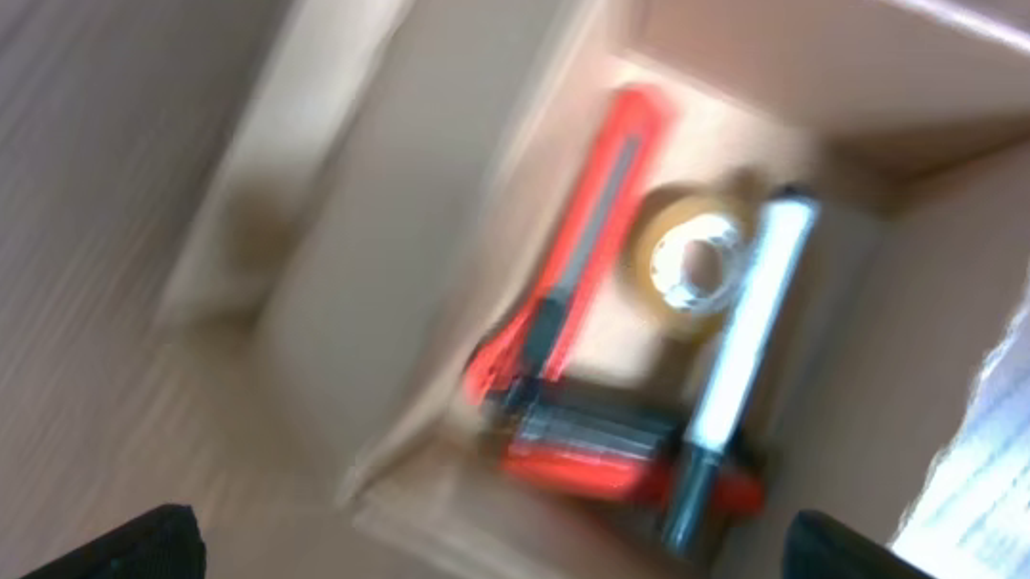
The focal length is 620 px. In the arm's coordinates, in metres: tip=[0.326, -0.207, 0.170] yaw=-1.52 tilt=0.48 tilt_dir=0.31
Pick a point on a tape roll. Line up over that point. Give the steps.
Tape roll: pixel (690, 264)
Spot straight below the gripper: (532, 405)
Gap right in the picture ≈ 0.064 m
Gap up in the picture ≈ 0.060 m
Picture right, in the arm's axes = (cos(yaw), sin(yaw)) = (cos(-1.52), sin(-1.52)) = (0.051, -0.999)
Picture up, in the arm's axes = (-sin(yaw), cos(yaw)) = (0.999, 0.051)
Move = gap right × picture right + gap up × picture up = 0.064 × (0.051, -0.999) + 0.060 × (0.999, 0.051) = (0.063, -0.061) m
Target = tip + move = (0.326, -0.207) + (0.063, -0.061) = (0.389, -0.268) m
Length of the move = √(0.063² + (-0.061)²) = 0.088 m
Already lined up (within 0.02 m)? 0.088 ≥ 0.02, so no
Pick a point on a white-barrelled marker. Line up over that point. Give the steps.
White-barrelled marker: pixel (744, 350)
Spot straight below the gripper: (532, 405)
Gap right in the picture ≈ 0.083 m
Gap up in the picture ≈ 0.025 m
Picture right, in the arm's axes = (cos(yaw), sin(yaw)) = (cos(-1.52), sin(-1.52)) = (0.051, -0.999)
Picture up, in the arm's axes = (-sin(yaw), cos(yaw)) = (0.999, 0.051)
Move = gap right × picture right + gap up × picture up = 0.083 × (0.051, -0.999) + 0.025 × (0.999, 0.051) = (0.029, -0.082) m
Target = tip + move = (0.326, -0.207) + (0.029, -0.082) = (0.355, -0.289) m
Length of the move = √(0.029² + (-0.082)²) = 0.087 m
Already lined up (within 0.02 m)? 0.087 ≥ 0.02, so no
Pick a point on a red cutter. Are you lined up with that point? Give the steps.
Red cutter: pixel (583, 226)
Spot straight below the gripper: (532, 405)
Gap right in the picture ≈ 0.021 m
Gap up in the picture ≈ 0.076 m
Picture right, in the arm's axes = (cos(yaw), sin(yaw)) = (cos(-1.52), sin(-1.52)) = (0.051, -0.999)
Picture up, in the arm's axes = (-sin(yaw), cos(yaw)) = (0.999, 0.051)
Move = gap right × picture right + gap up × picture up = 0.021 × (0.051, -0.999) + 0.076 × (0.999, 0.051) = (0.077, -0.017) m
Target = tip + move = (0.326, -0.207) + (0.077, -0.017) = (0.403, -0.224) m
Length of the move = √(0.077² + (-0.017)²) = 0.079 m
Lined up (within 0.02 m)? 0.079 ≥ 0.02, so no
